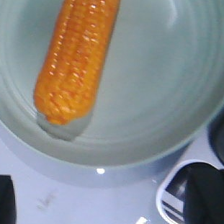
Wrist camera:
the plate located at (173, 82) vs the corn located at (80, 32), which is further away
the plate

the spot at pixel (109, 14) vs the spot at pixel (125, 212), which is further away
the spot at pixel (125, 212)

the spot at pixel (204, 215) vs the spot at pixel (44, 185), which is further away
the spot at pixel (44, 185)

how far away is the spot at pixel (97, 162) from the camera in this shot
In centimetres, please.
25.5 cm

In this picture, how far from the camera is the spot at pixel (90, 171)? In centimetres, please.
28.1 cm

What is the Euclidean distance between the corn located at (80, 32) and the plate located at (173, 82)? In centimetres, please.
8.1 cm

